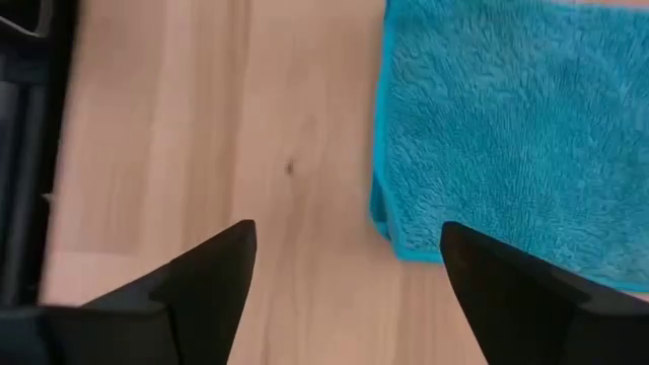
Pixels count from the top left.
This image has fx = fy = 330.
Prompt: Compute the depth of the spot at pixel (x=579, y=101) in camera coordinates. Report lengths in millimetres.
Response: roughly 179 mm

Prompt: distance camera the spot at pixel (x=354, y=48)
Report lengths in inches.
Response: roughly 7.2 in

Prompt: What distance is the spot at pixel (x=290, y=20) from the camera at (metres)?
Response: roughly 0.183 m

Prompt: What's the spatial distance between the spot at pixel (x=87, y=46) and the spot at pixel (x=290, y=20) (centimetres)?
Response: roughly 11.3 cm

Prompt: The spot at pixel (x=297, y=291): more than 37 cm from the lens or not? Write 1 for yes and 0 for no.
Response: 0

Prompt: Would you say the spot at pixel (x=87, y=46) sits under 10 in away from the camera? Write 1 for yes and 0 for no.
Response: 1

